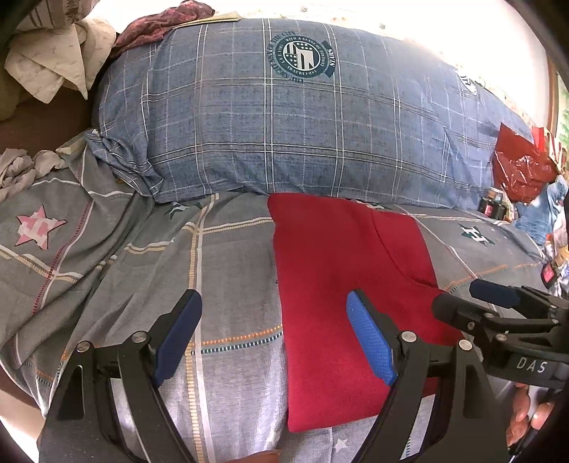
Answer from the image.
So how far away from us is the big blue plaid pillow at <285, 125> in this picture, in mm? approx. 421 mm
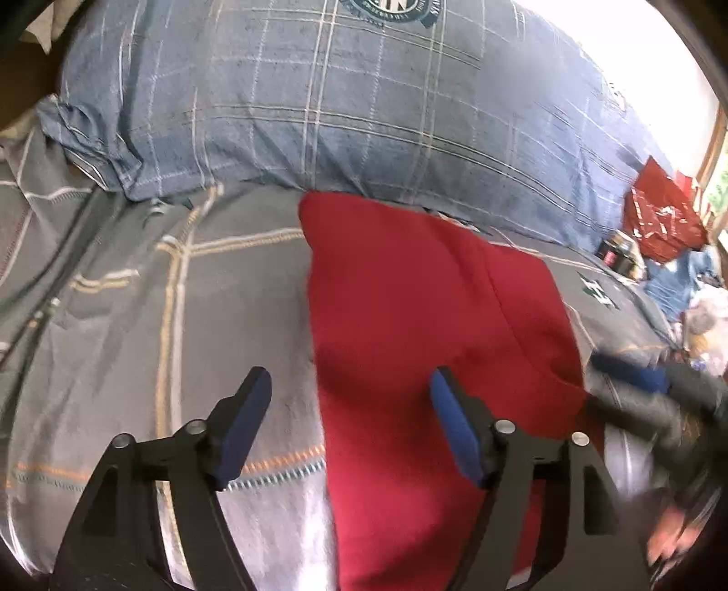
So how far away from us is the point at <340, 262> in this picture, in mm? approx. 158 mm
